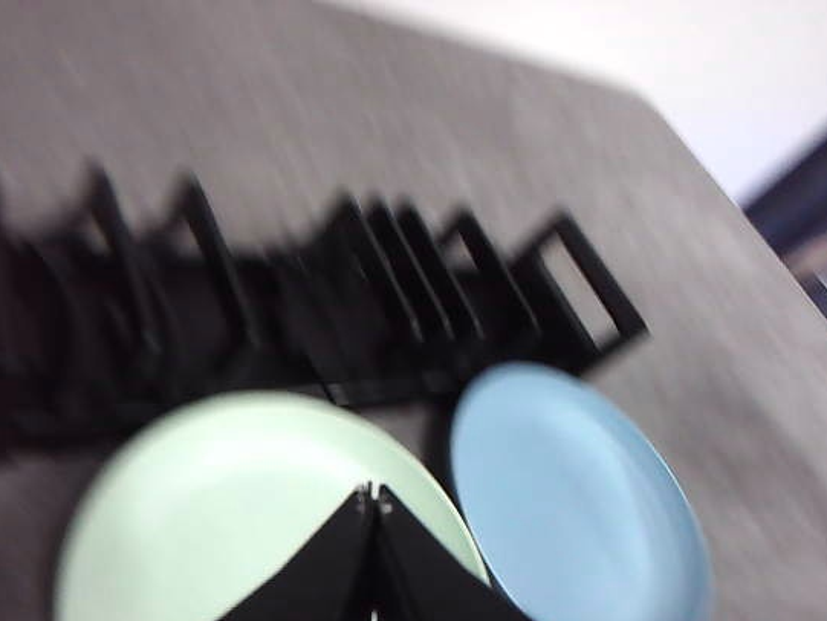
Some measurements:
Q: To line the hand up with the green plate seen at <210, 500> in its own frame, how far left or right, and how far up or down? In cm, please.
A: left: 7.8cm, down: 10.3cm
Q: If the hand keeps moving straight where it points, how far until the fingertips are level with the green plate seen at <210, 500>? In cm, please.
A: 18.1cm
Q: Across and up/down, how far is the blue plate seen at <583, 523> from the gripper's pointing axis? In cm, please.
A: right: 13.5cm, down: 18.0cm
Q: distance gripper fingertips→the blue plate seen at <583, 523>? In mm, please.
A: 359mm
